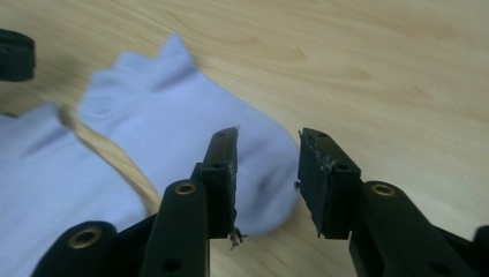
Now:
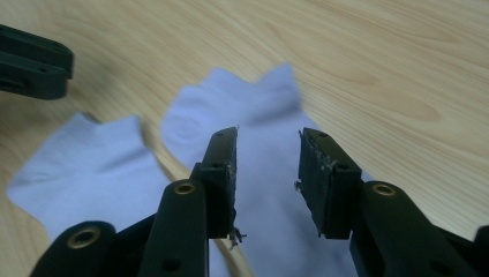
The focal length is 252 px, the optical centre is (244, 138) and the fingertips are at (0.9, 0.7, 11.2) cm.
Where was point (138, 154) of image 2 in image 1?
[59, 134]
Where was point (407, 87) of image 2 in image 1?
[280, 39]
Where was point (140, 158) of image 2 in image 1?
[61, 138]
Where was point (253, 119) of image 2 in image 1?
[157, 86]
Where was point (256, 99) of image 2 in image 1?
[160, 70]
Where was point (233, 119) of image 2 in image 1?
[142, 90]
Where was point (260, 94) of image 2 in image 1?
[162, 65]
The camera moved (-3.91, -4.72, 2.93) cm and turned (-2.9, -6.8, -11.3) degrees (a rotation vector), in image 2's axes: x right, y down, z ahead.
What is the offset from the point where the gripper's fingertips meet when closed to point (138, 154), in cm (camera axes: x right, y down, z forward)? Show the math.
In image 1: (59, 134)
Lens distortion: small
Corrected for the turn = (59, 134) rotated by (2.9, 6.8, 11.3) degrees = (106, 91)
Disparity in y = 91 - 154 = -63 px
Pixels from centre = 91 - 138 = -47 px
Depth = (focal length * move down - pixels from centre * move ahead) / disparity = (252 * (-4.72) - (-47) * 2.93) / (-63) = (-1189.44 - (-137.71)) / (-63) = -1051.73 / (-63) = 16.7 cm
Right of the camera = (x - centre x) * depth / focal length = (138 - 244) * 16.7 / 252 = -7.0 cm
Down from the camera = (y - centre y) * depth / focal length = (154 - 138) * 16.7 / 252 = 1.1 cm
From the fingertips = (right, down, depth) - fingertips = (-7.0, 1.1, 16.7) - (0.9, 0.7, 11.2) = (-7.9, 0.4, 5.5) cm
If I closed now, would that point be between the fingertips? no
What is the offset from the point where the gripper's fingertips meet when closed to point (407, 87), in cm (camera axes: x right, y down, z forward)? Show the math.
In image 1: (280, 39)
Lens distortion: small
Corrected for the turn = (280, 39) rotated by (2.9, 6.8, 11.3) degrees = (333, 33)
Disparity in x = 333 - 407 = -74 px
Pixels from centre = 333 - 244 = 89 px
Depth = (focal length * move right - pixels from centre * move ahead) / disparity = (252 * (-3.91) - 89 * 2.93) / (-74) = (-985.32 - 260.77) / (-74) = -1246.09 / (-74) = 16.8 cm
Right of the camera ≈ 11.0 cm
Down from the camera ≈ -3.5 cm
From the fingertips = (right, down, depth) - fingertips = (11.0, -3.5, 16.8) - (0.9, 0.7, 11.2) = (10.1, -4.2, 5.6) cm
If I closed now, would that point be between the fingertips? no
